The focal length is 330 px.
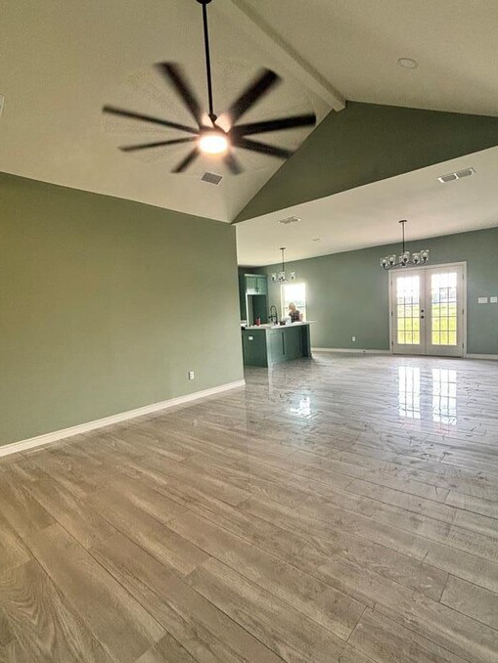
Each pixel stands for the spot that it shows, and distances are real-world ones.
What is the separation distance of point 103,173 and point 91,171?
0.42 feet

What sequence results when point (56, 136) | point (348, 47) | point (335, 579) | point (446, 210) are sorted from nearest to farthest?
point (335, 579)
point (348, 47)
point (56, 136)
point (446, 210)

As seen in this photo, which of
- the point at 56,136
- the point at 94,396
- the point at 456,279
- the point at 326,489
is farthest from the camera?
the point at 456,279

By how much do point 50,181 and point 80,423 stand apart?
276cm

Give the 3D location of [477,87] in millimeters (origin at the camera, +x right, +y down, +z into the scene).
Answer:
(1903, -2022, 2730)

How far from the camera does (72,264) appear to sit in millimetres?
3871

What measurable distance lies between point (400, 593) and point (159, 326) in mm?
4037

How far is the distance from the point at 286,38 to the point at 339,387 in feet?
14.2

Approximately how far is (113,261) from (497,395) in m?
5.36

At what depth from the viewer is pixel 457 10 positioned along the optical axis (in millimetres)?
1961

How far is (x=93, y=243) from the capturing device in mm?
4054

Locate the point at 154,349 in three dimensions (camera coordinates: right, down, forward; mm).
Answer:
(-1336, 263, 4648)

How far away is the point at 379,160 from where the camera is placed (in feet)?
13.0

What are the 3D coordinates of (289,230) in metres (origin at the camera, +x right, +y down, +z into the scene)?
(0.78, -1.93, 6.32)

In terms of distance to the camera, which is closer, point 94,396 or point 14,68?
point 14,68

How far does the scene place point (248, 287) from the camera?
10696mm

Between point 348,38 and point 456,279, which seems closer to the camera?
point 348,38

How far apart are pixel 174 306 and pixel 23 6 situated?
322 cm

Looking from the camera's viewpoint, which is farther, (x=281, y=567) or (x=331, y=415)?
(x=331, y=415)

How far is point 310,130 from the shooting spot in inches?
173

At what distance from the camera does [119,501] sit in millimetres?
2305

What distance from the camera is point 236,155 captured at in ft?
14.2

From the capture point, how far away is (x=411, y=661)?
112cm
